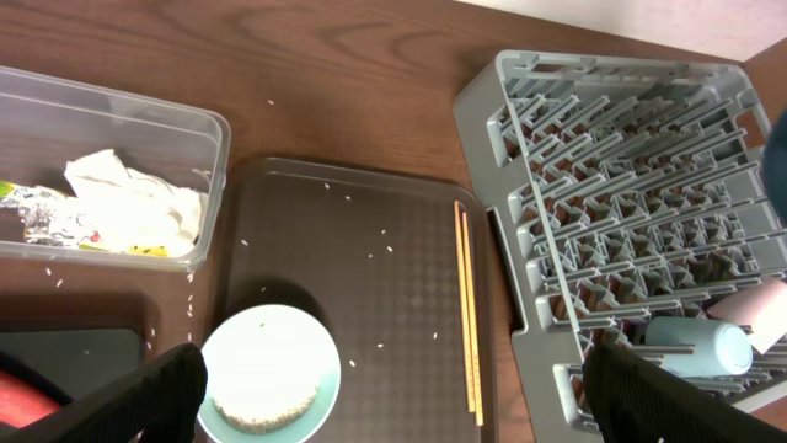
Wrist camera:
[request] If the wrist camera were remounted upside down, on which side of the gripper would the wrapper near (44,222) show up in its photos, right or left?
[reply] right
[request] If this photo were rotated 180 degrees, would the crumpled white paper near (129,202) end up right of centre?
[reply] yes
